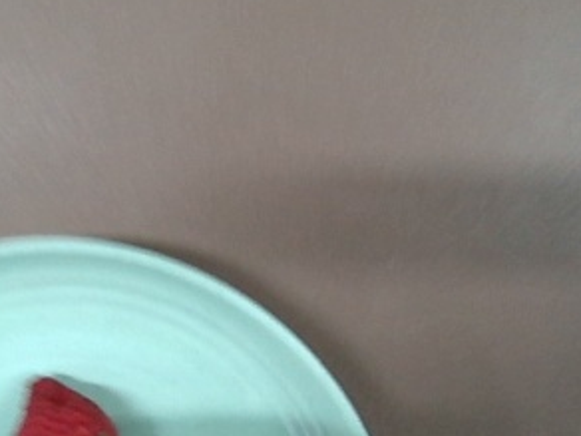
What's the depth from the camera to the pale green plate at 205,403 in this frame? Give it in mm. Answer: 234
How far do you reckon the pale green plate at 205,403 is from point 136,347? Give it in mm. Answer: 28
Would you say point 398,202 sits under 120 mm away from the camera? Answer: No.
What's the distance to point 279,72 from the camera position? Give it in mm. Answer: 235
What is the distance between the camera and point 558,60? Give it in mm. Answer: 243
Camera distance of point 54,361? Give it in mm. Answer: 230
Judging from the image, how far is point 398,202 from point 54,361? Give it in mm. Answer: 116
